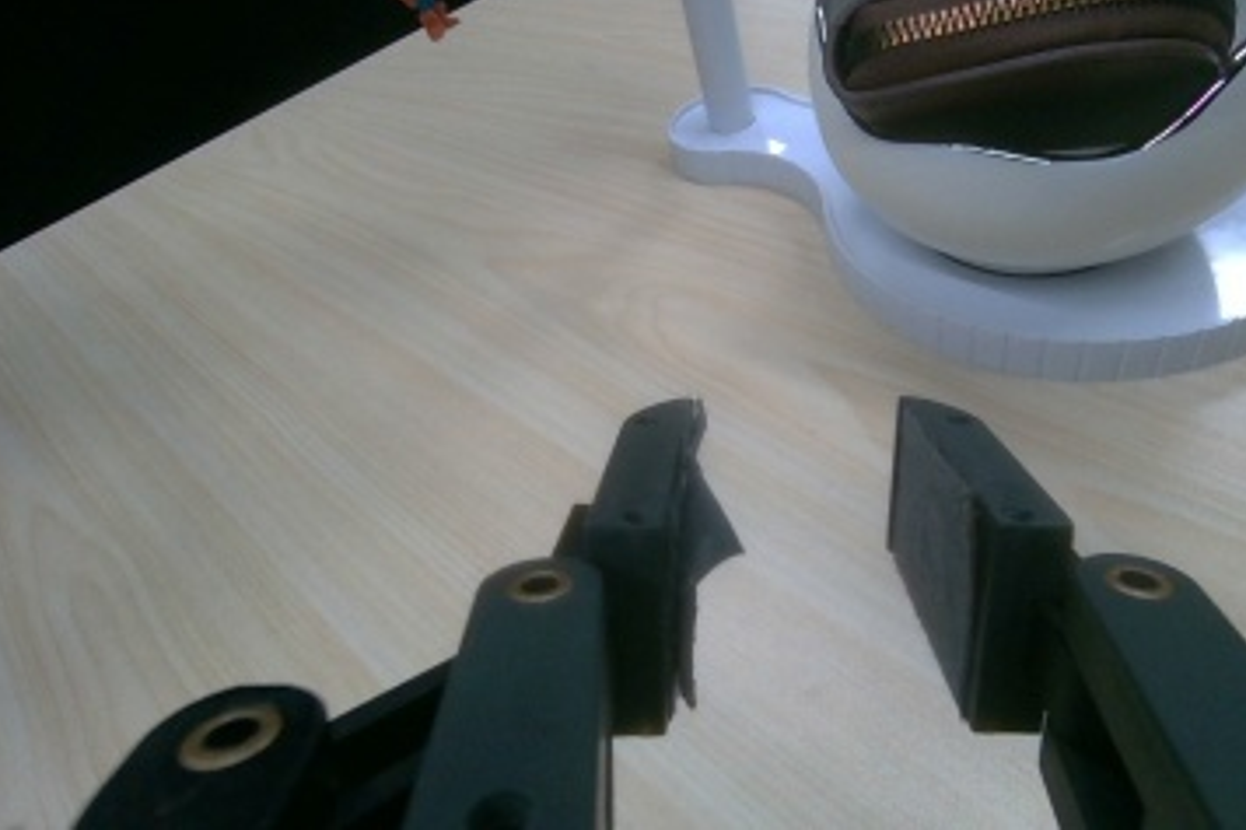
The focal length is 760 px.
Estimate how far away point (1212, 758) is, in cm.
5.0
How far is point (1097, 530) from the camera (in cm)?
18.8
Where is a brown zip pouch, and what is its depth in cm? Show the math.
Pixel: (1030, 71)
Edges: (827, 73), (1223, 73)
Size in pixels = 1223 - 827 = 396 px
Actual size: about 8.6 cm
Distance = focal length * actual size / size in pixels = 760 * 8.6 / 396 = 16.5 cm
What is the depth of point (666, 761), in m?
0.170
